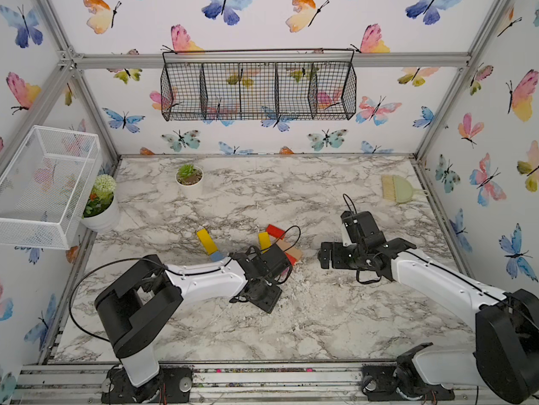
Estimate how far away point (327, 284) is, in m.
0.916
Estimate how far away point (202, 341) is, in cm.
82.3
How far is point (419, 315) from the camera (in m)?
0.859
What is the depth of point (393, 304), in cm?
87.9
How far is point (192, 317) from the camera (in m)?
0.859
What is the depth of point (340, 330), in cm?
84.0
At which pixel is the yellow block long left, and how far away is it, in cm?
(211, 248), 98.3 cm
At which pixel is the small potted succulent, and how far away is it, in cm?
(189, 177), 105.8 cm
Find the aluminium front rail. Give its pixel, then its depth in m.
(336, 381), 0.763 m
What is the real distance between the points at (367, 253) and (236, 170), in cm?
62.6
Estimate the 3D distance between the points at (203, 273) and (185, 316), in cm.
38.2
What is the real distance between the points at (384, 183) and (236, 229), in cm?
55.3
